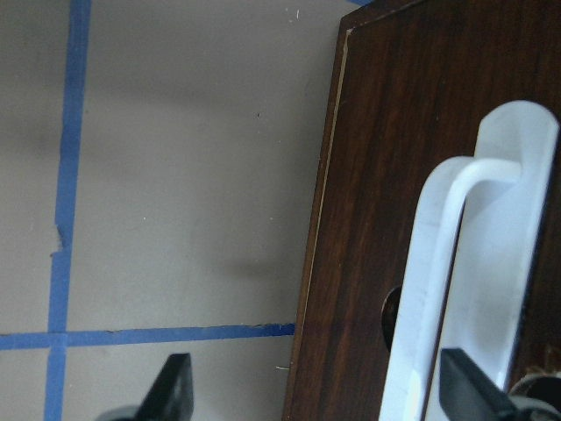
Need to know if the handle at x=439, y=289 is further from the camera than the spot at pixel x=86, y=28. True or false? false
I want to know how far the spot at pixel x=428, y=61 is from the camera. 0.200m
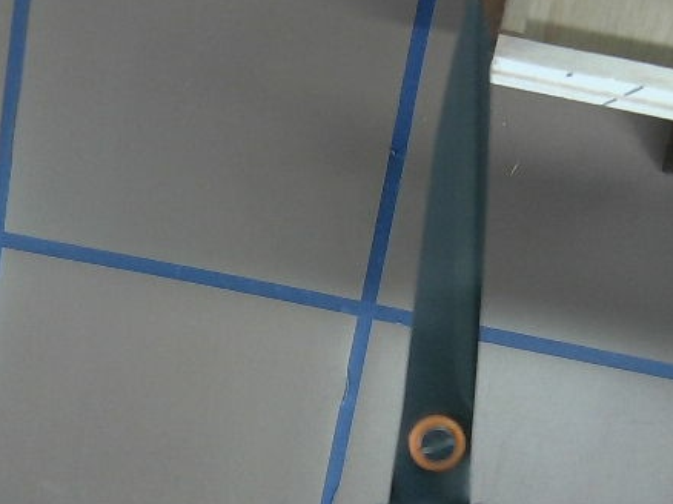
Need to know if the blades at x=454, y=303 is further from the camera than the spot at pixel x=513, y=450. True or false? false
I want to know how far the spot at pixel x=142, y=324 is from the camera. 0.464m
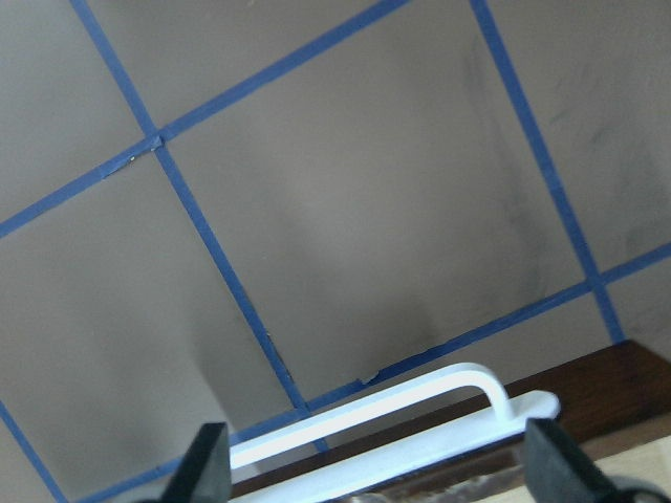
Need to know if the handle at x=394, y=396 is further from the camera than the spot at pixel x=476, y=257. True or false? false
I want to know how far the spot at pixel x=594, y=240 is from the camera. 0.355m
